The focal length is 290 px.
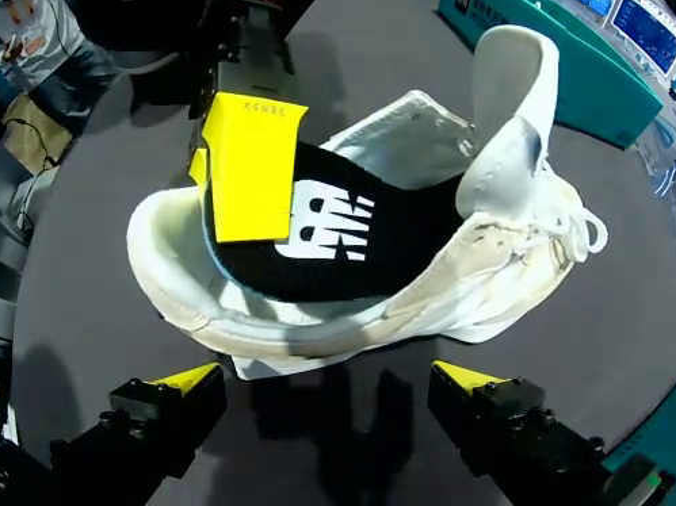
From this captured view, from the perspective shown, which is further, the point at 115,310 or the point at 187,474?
the point at 115,310

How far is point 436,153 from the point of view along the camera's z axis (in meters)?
0.116

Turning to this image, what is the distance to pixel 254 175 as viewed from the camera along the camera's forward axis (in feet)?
0.230

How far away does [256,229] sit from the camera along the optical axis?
74 mm

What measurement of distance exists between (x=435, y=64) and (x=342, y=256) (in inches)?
14.25

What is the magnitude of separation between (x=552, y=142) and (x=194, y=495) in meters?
0.499

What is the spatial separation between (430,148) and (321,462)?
7.25 inches

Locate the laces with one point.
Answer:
(579, 232)

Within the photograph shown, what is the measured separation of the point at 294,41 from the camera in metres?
0.324

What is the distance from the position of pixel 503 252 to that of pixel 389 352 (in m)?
0.107

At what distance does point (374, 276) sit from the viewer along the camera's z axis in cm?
9.8

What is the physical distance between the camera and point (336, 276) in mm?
91

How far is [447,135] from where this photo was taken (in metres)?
0.107

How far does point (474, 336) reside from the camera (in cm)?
16.5

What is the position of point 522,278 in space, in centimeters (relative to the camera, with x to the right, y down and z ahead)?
(10.3, 1.3, 13.7)

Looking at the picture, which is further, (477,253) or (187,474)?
(187,474)

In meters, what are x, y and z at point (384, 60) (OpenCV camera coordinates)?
(0.061, -0.248, 0.306)

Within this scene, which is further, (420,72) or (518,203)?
(420,72)
